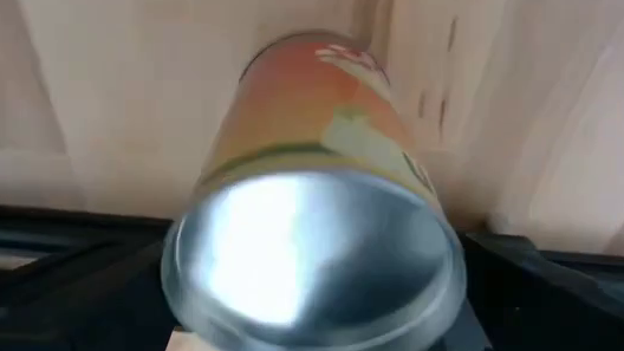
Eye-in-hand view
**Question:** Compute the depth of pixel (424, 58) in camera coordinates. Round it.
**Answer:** The z-distance from the camera to pixel (424, 58) is 15 centimeters.

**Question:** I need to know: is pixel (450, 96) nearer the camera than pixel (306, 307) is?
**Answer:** no

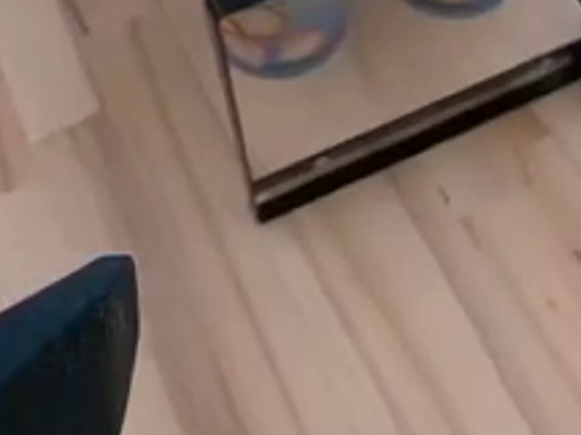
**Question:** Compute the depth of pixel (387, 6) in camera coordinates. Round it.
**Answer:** The z-distance from the camera to pixel (387, 6) is 45 centimeters.

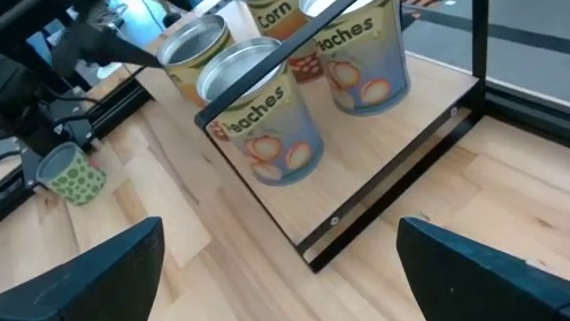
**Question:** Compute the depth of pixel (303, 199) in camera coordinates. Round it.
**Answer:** The z-distance from the camera to pixel (303, 199) is 30 centimeters.

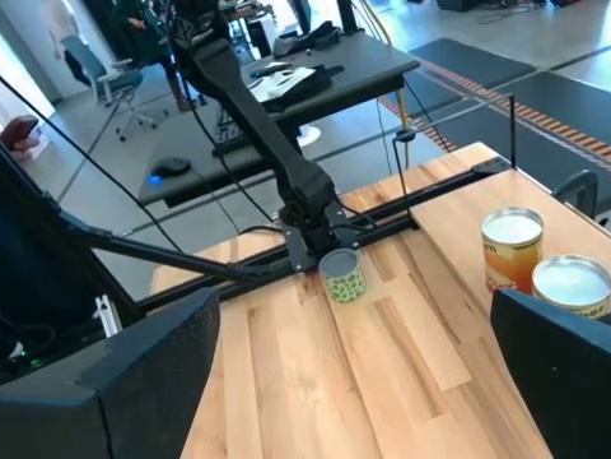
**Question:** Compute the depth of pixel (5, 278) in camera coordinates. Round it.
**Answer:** The z-distance from the camera to pixel (5, 278) is 72 centimeters.

